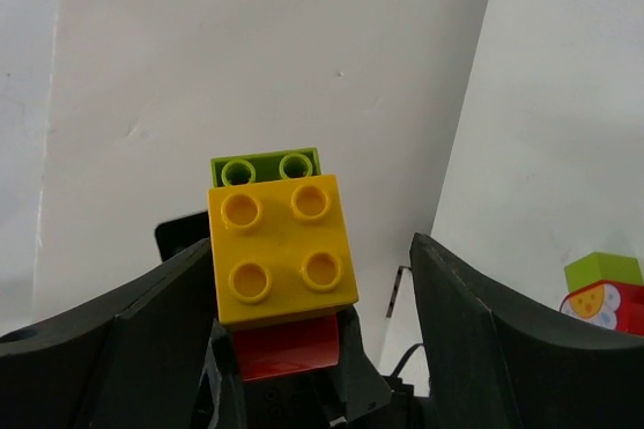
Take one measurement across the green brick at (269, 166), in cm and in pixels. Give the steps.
Actual size: about 3.0 cm
Opposite edges: (212, 173), (319, 161)
Size in the image = sqrt((319 - 212)^2 + (173 - 161)^2) = 108 px
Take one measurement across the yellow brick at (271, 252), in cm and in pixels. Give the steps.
Actual size: about 3.1 cm
Opposite edges: (214, 260), (347, 242)
Size in the image = sqrt((347 - 214)^2 + (260 - 242)^2) = 134 px
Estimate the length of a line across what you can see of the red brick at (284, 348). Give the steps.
Actual size: about 3.1 cm
Opposite edges: (235, 357), (338, 339)
Size in the image = sqrt((338 - 235)^2 + (357 - 339)^2) = 105 px
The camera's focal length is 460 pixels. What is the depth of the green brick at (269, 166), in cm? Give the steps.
Distance = focal length * actual size / size in the image = 460 * 3.0 / 108 = 12.8 cm
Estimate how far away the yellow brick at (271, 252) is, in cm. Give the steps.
Distance = focal length * actual size / size in the image = 460 * 3.1 / 134 = 10.6 cm
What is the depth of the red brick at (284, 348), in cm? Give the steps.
Distance = focal length * actual size / size in the image = 460 * 3.1 / 105 = 13.6 cm
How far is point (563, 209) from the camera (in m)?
0.38
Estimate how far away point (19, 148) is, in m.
0.65
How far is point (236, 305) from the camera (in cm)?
10.3
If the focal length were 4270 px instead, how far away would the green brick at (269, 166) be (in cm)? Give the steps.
Distance = focal length * actual size / size in the image = 4270 * 3.0 / 108 = 118.6 cm
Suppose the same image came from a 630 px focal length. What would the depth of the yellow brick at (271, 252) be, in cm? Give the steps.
Distance = focal length * actual size / size in the image = 630 * 3.1 / 134 = 14.6 cm
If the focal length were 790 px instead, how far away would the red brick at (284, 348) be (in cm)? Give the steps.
Distance = focal length * actual size / size in the image = 790 * 3.1 / 105 = 23.3 cm
